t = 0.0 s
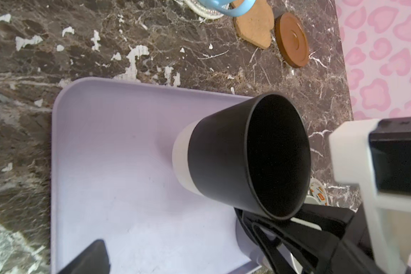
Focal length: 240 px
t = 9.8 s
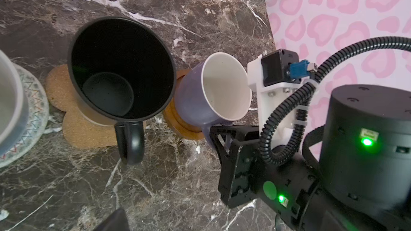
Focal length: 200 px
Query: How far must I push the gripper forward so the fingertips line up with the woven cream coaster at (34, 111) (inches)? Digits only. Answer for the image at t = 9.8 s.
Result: 5.0
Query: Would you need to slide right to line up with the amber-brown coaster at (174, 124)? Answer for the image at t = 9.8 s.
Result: no
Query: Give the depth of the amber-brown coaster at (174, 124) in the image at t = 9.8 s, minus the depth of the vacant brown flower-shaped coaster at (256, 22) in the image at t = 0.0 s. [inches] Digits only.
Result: -4.8
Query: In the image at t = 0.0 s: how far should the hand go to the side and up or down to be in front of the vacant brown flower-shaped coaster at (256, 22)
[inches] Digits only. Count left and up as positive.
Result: [-2.8, 1.5]
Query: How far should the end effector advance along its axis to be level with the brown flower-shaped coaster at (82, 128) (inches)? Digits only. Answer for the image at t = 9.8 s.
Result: 5.4
